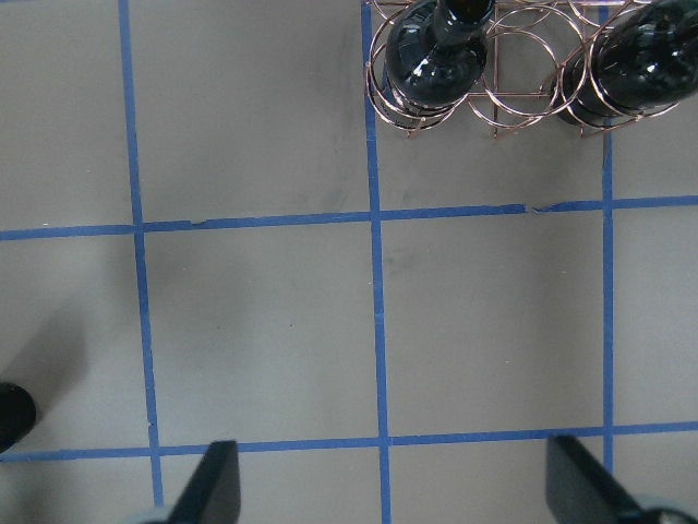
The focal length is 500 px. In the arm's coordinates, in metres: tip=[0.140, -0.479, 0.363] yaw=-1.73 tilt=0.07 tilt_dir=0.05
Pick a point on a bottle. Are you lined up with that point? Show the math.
Bottle: at (437, 44)
Going straight down, the gripper lands at: (369, 309)
Gap right in the image ≈ 0.041 m
Gap up in the image ≈ 0.187 m
Image right, in the arm's axes = (cos(yaw), sin(yaw)) = (cos(-1.73), sin(-1.73)) = (-0.159, -0.987)
Image up, in the arm's axes = (-sin(yaw), cos(yaw)) = (0.987, -0.159)
Move = gap right × image right + gap up × image up = 0.041 × (-0.159, -0.987) + 0.187 × (0.987, -0.159) = (0.178, -0.070) m
New position = tip + move = (0.140, -0.479) + (0.178, -0.070) = (0.318, -0.549) m
Distance to move = √(0.178² + (-0.070)²) = 0.191 m
Lined up (within 0.02 m)? 0.191 ≥ 0.02, so no
